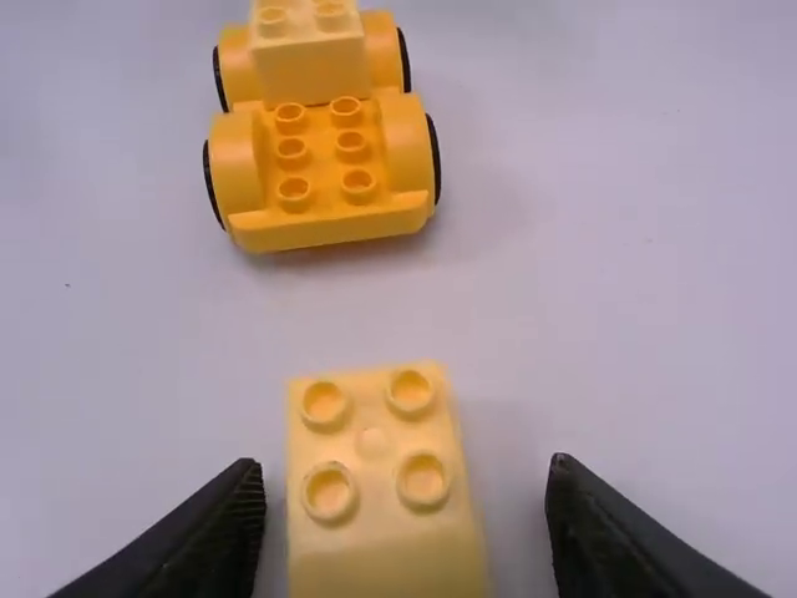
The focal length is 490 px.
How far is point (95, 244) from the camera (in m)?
0.144
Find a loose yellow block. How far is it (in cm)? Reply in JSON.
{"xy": [374, 497], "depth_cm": 8.2}
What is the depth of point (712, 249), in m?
0.140
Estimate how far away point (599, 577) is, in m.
0.074
